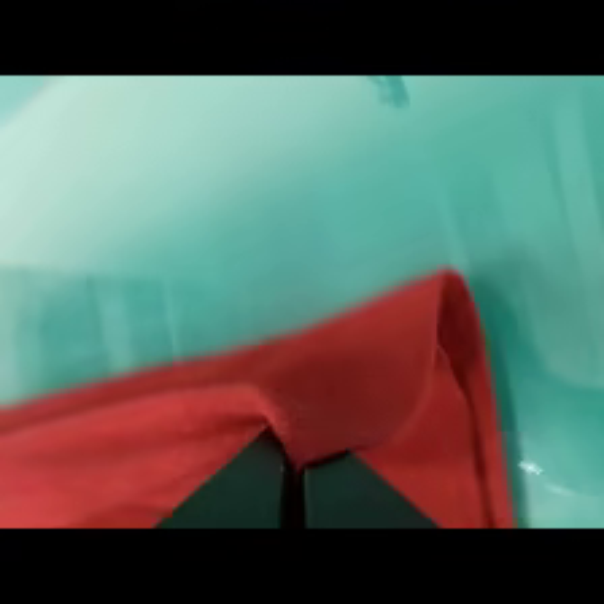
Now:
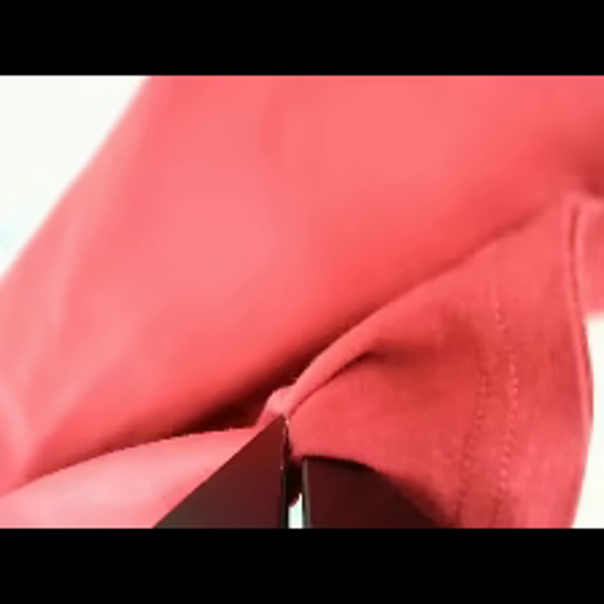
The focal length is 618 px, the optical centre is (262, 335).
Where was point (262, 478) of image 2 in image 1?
on the gripper
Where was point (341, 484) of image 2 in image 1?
on the gripper
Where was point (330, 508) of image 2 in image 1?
on the gripper
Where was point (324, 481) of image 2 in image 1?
on the gripper
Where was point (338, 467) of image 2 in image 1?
on the gripper
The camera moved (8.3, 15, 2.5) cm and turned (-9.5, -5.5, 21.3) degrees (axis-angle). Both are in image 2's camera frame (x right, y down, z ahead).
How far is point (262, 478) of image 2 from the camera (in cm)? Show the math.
Match in image 1: it moves with the camera, so can't triangulate
Estimated depth ≈ 12.4 cm
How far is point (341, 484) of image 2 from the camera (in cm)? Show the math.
Match in image 1: it moves with the camera, so can't triangulate
Estimated depth ≈ 12.1 cm
